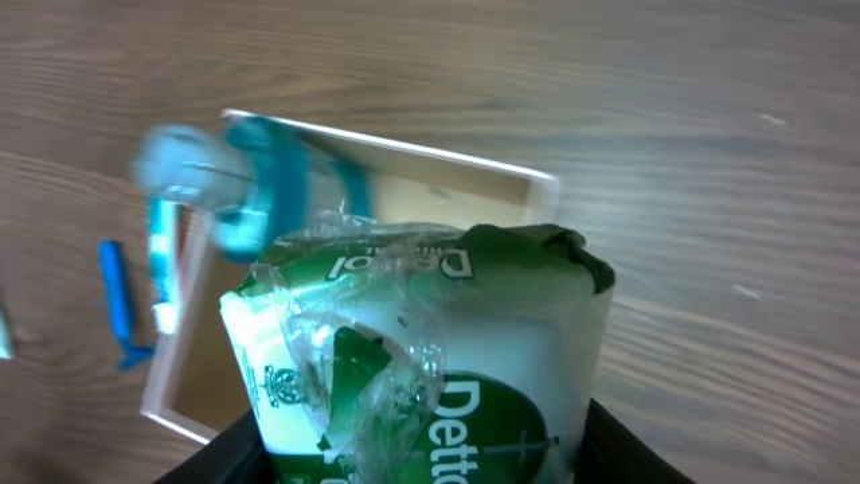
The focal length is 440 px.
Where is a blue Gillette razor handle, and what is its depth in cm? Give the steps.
Pixel: (114, 280)
Opposite edges: (113, 241), (138, 363)
Apparent span = sqrt((138 - 113)^2 + (363 - 241)^2) = 125 px
Real span ≈ 11.0 cm
Distance from the camera = focal length * real span / apparent span = 440 * 11.0 / 125 = 38.7 cm
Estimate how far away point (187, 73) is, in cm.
39.6
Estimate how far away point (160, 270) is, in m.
0.358
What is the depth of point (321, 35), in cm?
36.4
